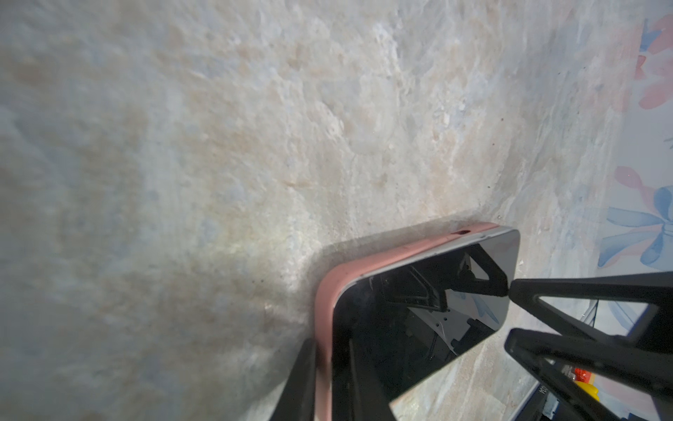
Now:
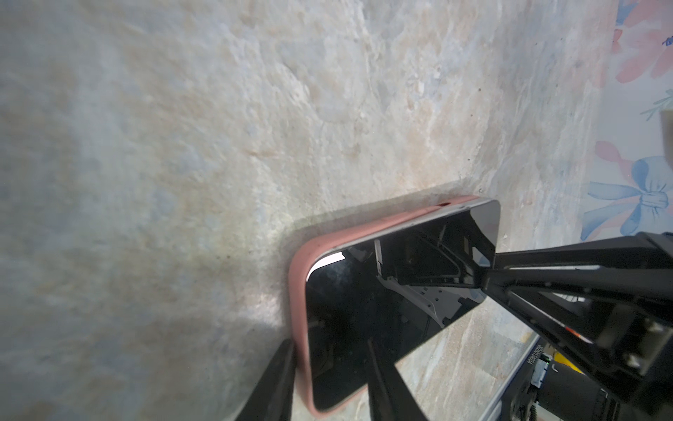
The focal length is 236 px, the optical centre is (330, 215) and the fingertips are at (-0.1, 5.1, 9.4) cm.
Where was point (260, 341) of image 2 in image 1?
[284, 362]
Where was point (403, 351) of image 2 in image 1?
[418, 377]
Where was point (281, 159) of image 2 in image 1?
[315, 189]
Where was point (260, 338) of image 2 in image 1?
[285, 359]
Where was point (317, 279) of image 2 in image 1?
[344, 305]
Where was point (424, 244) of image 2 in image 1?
[440, 270]
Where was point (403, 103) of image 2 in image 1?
[429, 134]
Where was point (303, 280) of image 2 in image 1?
[331, 306]
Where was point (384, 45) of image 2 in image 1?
[414, 80]
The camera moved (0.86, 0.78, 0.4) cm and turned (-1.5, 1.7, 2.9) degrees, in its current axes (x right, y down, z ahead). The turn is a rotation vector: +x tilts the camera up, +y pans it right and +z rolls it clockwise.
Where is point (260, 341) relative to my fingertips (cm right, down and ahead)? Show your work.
In image 1: (284, 362)
Lens distortion: small
Corrected for the turn = (284, 362) rotated by (1.5, -1.7, -2.9) degrees = (285, 357)
Disparity in x = 285 - 260 = 25 px
Pixels from centre = 285 - 330 = -45 px
Depth = (focal length · move right - pixels from centre · move ahead) / disparity = (236 · 0.86 - (-45) · 0.4) / 25 = (202.96 - (-18)) / 25 = 220.96 / 25 = 8.8 cm
Right of the camera ≈ -2.6 cm
Down from the camera ≈ 4.4 cm
From the fingertips = (right, down, depth) - fingertips = (-2.6, 4.4, 8.8) - (-0.1, 5.1, 9.4) = (-2.5, -0.7, -0.6) cm
Between the fingers? maybe
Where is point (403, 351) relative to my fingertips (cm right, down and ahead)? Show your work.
In image 1: (418, 377)
Lens distortion: small
Corrected for the turn = (418, 377) rotated by (1.5, -1.7, -2.9) degrees = (416, 362)
Disparity in x = 416 - 403 = 13 px
Pixels from centre = 416 - 330 = 86 px
Depth = (focal length · move right - pixels from centre · move ahead) / disparity = (236 · 0.86 - 86 · 0.4) / 13 = (202.96 - 34.4) / 13 = 168.56 / 13 = 13.0 cm
Right of the camera ≈ 4.0 cm
Down from the camera ≈ 7.0 cm
From the fingertips = (right, down, depth) - fingertips = (4.0, 7.0, 13.0) - (-0.1, 5.1, 9.4) = (4.1, 1.9, 3.6) cm
Between the fingers? no
